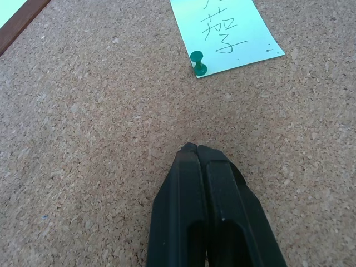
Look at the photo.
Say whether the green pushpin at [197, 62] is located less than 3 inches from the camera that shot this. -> no
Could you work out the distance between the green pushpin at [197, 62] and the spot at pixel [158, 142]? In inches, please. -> about 1.9 inches
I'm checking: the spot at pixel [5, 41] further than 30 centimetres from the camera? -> no
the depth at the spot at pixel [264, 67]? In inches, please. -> about 4.8 inches
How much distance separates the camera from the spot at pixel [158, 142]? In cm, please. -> about 11.1 centimetres
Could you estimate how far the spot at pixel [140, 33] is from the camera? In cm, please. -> about 14.5 centimetres
